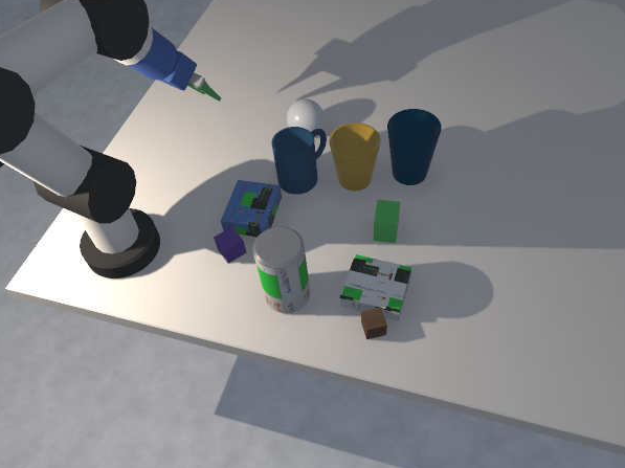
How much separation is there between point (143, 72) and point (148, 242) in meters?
0.247

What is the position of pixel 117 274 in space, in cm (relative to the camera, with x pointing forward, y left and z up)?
(84.2, 29.1, -6.1)

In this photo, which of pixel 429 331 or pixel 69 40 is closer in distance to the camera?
pixel 69 40

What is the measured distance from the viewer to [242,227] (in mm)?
872

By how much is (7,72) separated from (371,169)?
1.712ft

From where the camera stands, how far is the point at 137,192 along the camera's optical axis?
96.1 cm

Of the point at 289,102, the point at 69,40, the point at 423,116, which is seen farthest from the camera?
the point at 289,102

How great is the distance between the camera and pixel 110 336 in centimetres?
158.7

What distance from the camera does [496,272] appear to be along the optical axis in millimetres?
815

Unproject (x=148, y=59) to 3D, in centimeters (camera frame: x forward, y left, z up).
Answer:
(78.0, 22.7, 24.1)

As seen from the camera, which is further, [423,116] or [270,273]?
[423,116]

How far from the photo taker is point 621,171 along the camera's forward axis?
916mm

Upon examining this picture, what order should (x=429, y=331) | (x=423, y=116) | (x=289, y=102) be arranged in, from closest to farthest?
(x=429, y=331)
(x=423, y=116)
(x=289, y=102)

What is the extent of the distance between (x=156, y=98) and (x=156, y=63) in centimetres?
32.9

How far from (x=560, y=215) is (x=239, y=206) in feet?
1.639

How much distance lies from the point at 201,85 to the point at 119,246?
0.271 meters

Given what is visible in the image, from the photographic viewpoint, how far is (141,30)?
0.732 m

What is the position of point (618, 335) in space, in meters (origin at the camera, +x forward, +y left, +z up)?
(0.744, -0.405, -0.135)

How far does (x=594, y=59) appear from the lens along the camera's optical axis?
1094mm

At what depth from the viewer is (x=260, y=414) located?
4.666 ft

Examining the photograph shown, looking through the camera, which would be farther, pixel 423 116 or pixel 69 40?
pixel 423 116

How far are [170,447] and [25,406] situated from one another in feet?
1.373

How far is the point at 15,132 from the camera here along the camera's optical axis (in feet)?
1.915
